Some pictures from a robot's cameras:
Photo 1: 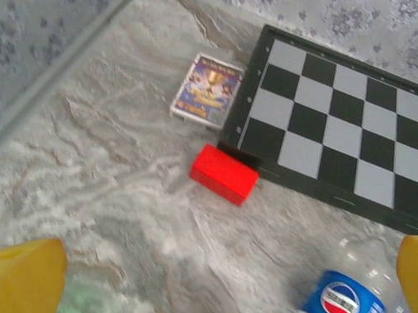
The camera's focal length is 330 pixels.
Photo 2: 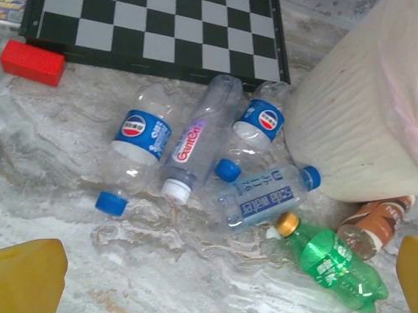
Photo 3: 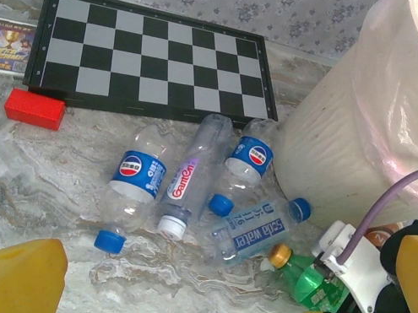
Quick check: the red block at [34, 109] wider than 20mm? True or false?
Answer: True.
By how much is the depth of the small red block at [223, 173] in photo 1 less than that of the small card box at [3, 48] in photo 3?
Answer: 120mm.
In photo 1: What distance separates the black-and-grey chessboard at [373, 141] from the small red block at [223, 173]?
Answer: 168mm.
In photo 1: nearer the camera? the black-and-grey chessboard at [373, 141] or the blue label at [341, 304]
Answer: The blue label.
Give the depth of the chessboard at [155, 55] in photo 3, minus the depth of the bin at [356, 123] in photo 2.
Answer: 129mm.
